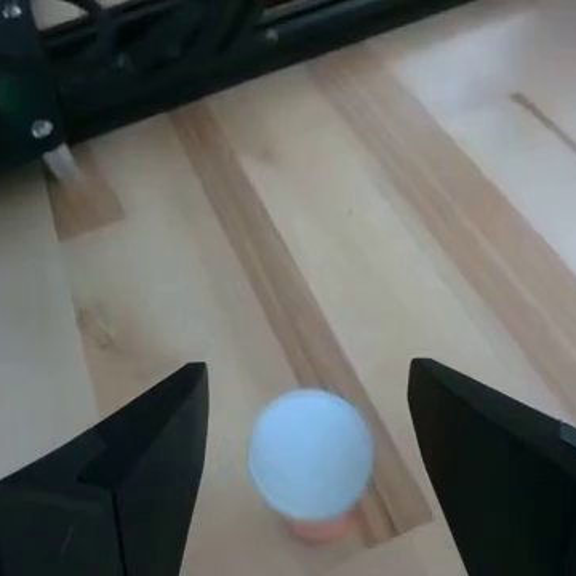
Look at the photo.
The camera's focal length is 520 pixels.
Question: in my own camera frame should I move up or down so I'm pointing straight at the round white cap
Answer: Down.

